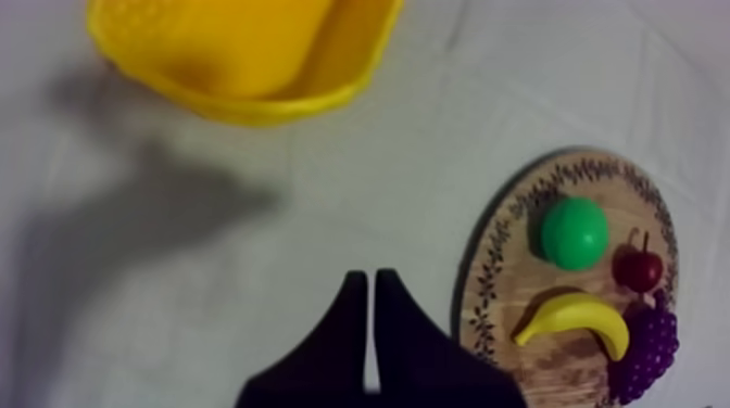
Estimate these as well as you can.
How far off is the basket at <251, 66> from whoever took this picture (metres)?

In camera coordinates, the basket at <251, 66> has a depth of 0.340 metres.

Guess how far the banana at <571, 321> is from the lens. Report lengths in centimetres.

The banana at <571, 321> has a depth from the camera of 36.0 centimetres.

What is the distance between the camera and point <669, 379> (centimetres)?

The camera sees point <669, 379> at a depth of 44.1 centimetres.

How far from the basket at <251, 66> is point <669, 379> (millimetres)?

The distance of point <669, 379> from the basket at <251, 66> is about 651 millimetres.

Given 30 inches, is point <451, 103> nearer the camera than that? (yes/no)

Yes.

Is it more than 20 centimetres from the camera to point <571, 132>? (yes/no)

Yes.

